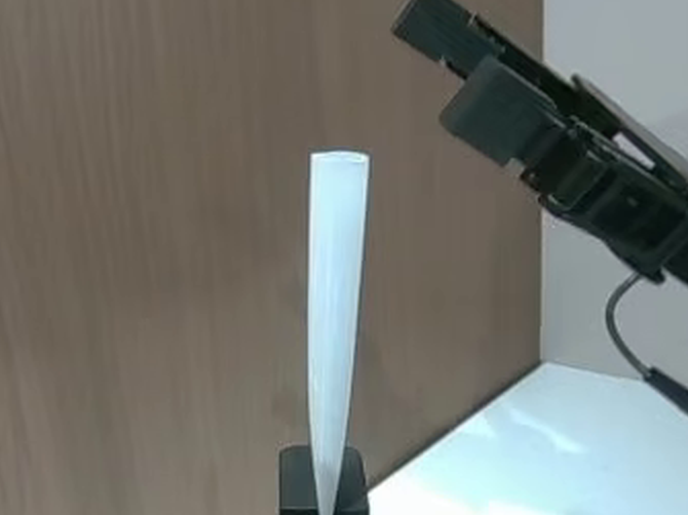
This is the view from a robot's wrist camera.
camera depth of the surface at (134, 54) - 0.393 meters
the surface at (44, 487) camera depth - 0.388 meters
dist the surface at (44, 487) to the surface at (288, 152) - 0.234 meters
viewer distance to the surface at (298, 150) - 0.496 meters
the surface at (288, 152) vs the surface at (25, 103) closest - The surface at (25, 103)
depth reading for the surface at (150, 341) - 0.427 meters
